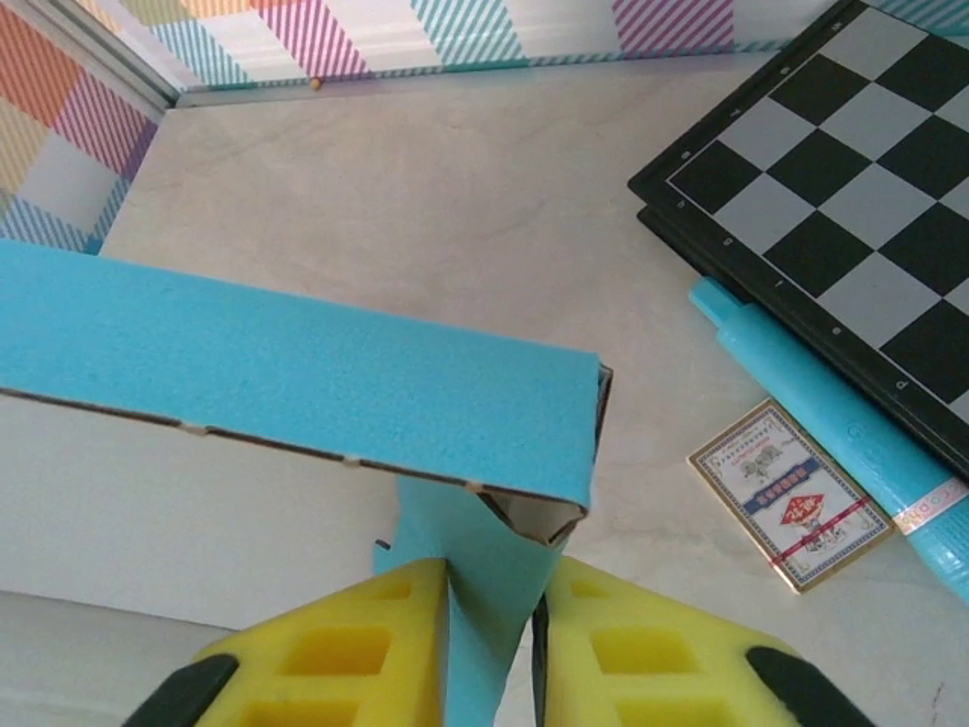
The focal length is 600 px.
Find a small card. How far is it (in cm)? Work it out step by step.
Position in the image: (788, 496)
Endpoints: (747, 529), (832, 461)
Size in the image = sqrt((832 - 747)^2 + (529 - 461)^2) = 109 px
Physical size: about 5.7 cm
Depth = focal length * physical size / size in the image = 600 * 5.7 / 109 = 31.4 cm
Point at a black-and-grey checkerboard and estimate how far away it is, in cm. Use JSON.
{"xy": [850, 197], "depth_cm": 33.2}
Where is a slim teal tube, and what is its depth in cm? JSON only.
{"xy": [850, 447], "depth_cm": 30.2}
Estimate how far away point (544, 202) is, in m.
0.464
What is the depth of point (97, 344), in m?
0.067
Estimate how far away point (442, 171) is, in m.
0.516
